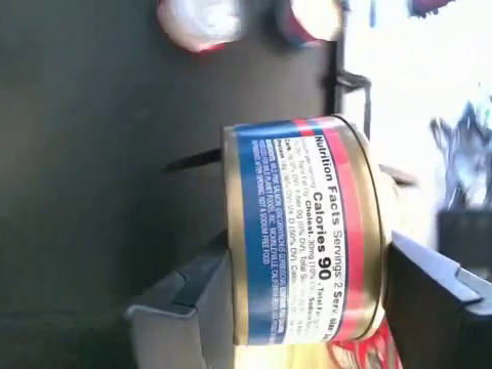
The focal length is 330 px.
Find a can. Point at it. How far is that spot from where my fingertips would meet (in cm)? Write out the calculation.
Where the fingertips would meet: pixel (311, 240), depth ≈ 10.9 cm
Can: pixel (309, 191), depth ≈ 8.8 cm
Ahead = object depth − fingertip depth = 8.8 − 10.9 = -2.1 cm
Right of the fingertips ≈ -0.3 cm
Down from the fingertips ≈ -1.7 cm
Distance = √(ahead² + right² + down²) = √((-2.1)² + (-0.3)² + (-1.7)²) = 2.7 cm
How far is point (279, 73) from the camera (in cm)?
48.6
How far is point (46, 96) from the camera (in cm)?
29.1
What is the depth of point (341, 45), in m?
0.558
